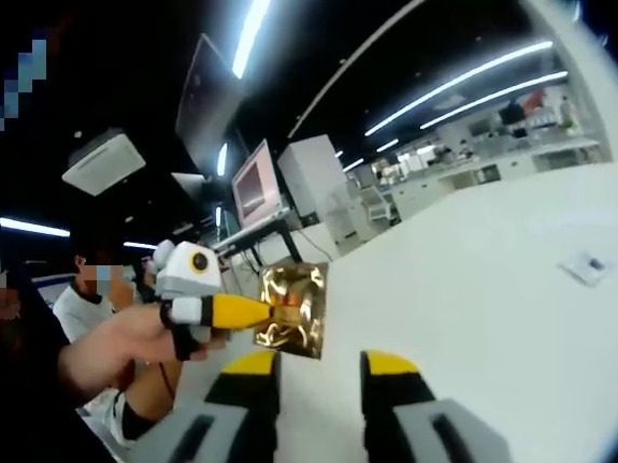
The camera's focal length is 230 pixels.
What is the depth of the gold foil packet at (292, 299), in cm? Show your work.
Actual size ≈ 6.2 cm
Edges: (287, 352), (296, 264)
Size in pixels = √((296 - 287)² + (352 - 264)²) = 88 px
Depth = focal length × actual size / size in pixels = 230 × 6.2 / 88 = 16.2 cm
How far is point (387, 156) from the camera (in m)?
4.682
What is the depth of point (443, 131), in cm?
410.3
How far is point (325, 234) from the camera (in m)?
2.149
